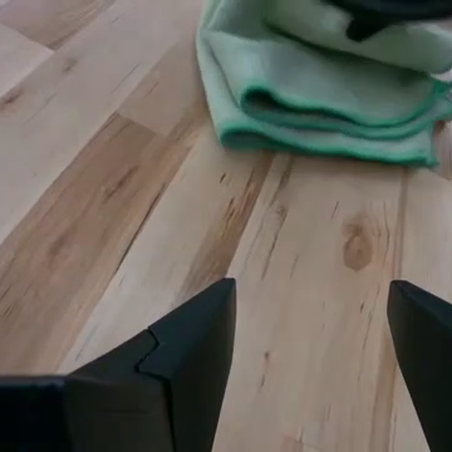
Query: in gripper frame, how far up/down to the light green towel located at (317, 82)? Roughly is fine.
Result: Up: 2 inches.
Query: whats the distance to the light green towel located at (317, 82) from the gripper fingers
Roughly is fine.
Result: 8 inches.
